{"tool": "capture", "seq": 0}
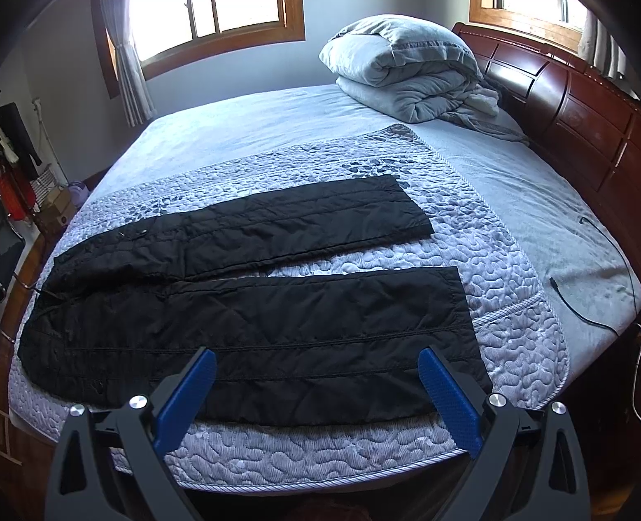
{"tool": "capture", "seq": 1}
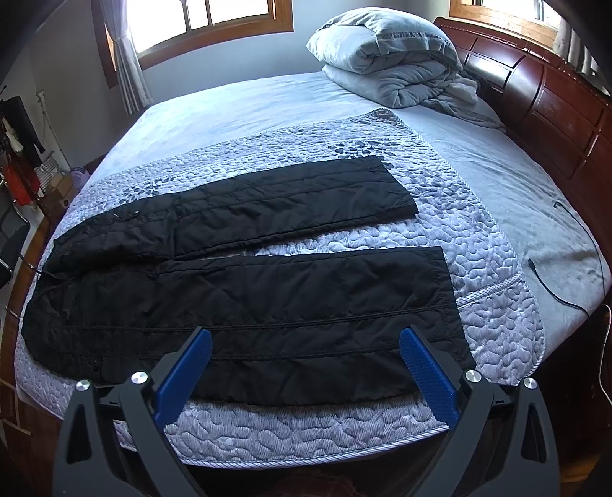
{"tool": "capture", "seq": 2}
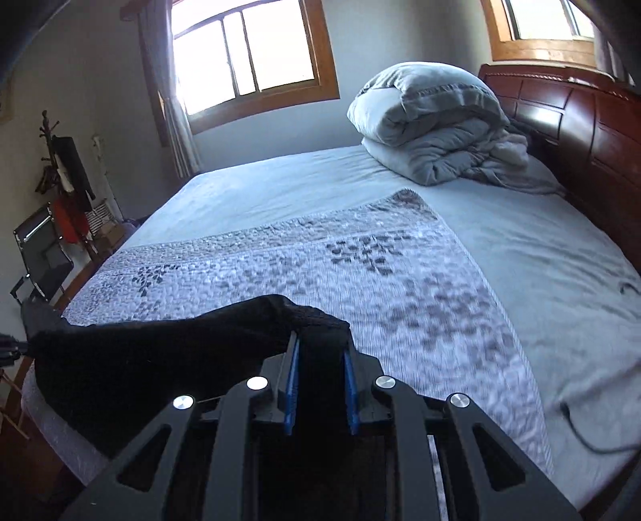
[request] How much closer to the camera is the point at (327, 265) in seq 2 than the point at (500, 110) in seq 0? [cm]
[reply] 25
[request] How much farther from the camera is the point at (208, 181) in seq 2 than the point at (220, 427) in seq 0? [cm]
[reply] 105
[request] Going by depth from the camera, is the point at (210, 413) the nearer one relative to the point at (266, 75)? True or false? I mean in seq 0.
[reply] True
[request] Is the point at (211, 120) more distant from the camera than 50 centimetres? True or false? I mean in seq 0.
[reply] True
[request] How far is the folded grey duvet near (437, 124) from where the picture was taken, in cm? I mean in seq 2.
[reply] 71
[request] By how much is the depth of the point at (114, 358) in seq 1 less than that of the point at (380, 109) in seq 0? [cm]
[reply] 64
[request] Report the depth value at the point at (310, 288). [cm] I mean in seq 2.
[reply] 44
